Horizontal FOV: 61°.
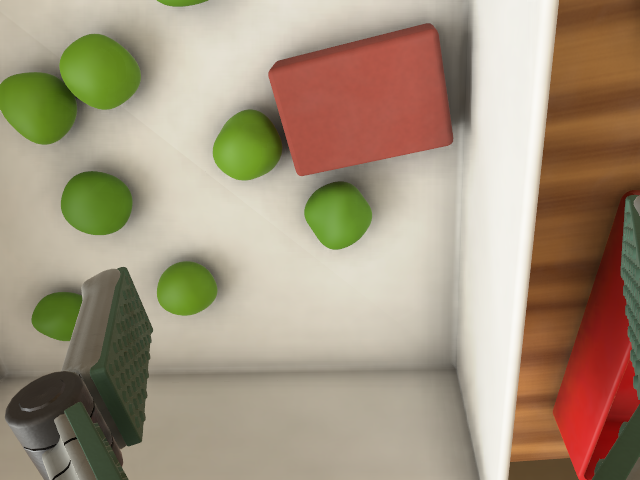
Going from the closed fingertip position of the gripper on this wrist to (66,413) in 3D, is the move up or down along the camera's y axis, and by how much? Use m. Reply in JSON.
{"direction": "down", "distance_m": 0.027}

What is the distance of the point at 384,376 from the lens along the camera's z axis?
58.1 cm

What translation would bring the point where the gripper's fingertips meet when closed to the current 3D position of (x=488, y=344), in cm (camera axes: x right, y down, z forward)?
(11.0, 6.8, 23.8)

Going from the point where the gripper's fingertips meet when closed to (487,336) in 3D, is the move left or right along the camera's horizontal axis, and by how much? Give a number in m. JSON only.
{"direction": "right", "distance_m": 0.110}

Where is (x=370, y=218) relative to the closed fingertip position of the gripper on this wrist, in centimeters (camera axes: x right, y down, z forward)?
(3.1, -2.7, 31.6)

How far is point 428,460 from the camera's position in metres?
0.482

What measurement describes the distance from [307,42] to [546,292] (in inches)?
13.12

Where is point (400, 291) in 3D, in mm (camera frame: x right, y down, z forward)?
(81, 52, 543)

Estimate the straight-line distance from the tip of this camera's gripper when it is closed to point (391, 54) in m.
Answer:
0.282

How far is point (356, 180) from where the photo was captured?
1.606 ft

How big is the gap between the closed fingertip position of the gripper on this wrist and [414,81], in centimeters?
28.4

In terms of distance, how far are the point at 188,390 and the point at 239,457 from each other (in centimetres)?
11.6

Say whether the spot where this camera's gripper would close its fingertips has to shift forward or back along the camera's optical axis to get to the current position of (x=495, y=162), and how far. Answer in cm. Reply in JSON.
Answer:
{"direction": "forward", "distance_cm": 18.6}

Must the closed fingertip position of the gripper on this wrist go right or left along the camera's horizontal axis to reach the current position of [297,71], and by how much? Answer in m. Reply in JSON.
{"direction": "left", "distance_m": 0.030}

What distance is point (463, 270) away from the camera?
50.0 cm

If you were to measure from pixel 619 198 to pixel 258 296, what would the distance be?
13.92 inches

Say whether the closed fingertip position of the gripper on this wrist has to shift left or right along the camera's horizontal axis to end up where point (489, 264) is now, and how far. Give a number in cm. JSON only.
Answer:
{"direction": "right", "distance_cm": 10.5}

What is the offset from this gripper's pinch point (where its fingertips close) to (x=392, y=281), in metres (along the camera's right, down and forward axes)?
(0.059, 0.033, 0.381)

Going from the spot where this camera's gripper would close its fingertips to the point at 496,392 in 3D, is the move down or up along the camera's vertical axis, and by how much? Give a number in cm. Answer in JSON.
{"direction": "down", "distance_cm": 9.7}

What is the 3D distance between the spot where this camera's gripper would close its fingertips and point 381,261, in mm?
374
